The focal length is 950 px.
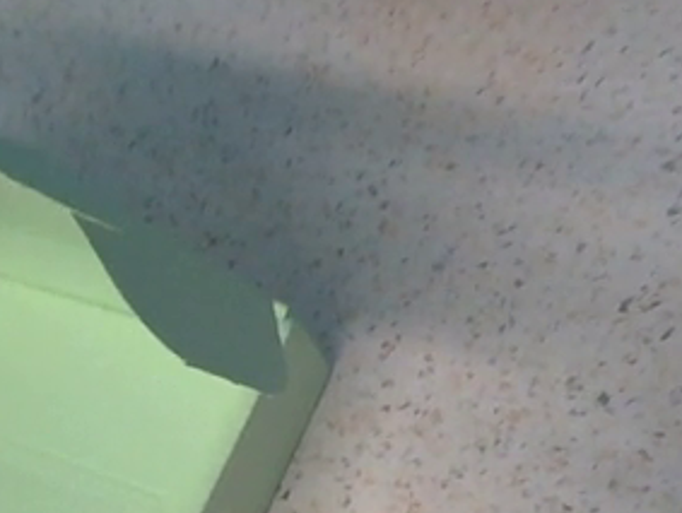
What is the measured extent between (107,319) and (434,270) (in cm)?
11.6

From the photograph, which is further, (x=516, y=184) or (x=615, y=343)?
(x=516, y=184)

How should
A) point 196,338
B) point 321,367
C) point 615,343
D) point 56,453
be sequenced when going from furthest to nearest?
1. point 56,453
2. point 321,367
3. point 615,343
4. point 196,338

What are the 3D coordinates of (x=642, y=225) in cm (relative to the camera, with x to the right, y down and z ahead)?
(9.6, -1.0, 29.5)

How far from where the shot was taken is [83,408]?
0.33 m

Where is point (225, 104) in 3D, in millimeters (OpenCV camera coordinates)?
(-42, -56, 374)

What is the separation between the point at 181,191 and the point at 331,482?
12.9 centimetres

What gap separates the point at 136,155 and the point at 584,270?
6.97 inches

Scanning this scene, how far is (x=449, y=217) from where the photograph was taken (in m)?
0.32

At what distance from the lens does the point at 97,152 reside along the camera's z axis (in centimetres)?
38.2

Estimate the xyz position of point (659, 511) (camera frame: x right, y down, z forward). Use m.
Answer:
(0.088, 0.071, 0.249)

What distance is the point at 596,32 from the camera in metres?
0.34

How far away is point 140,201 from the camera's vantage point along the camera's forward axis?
364mm

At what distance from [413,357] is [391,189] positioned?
65 millimetres

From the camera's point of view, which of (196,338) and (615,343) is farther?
(615,343)

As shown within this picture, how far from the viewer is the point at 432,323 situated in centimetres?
30.1

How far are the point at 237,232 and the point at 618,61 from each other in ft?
0.48

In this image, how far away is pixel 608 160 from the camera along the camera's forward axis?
12.24 inches

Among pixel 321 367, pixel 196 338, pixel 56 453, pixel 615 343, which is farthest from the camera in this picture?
pixel 56 453

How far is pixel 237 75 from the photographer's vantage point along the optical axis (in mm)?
380

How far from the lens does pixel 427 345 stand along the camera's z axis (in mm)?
298

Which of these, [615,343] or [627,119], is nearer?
[615,343]

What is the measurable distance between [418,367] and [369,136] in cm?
9.4
